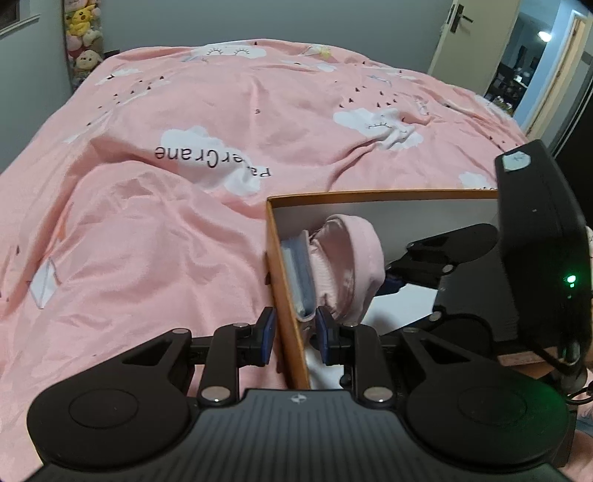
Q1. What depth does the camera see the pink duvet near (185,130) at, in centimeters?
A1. 33.2 centimeters

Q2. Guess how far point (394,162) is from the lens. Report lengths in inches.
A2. 17.8 inches

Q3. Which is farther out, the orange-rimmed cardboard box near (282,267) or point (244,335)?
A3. the orange-rimmed cardboard box near (282,267)

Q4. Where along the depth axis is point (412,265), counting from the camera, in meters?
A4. 0.190 meters

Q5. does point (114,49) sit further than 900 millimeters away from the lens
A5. yes

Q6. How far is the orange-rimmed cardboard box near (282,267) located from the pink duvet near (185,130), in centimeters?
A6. 27.4 centimeters

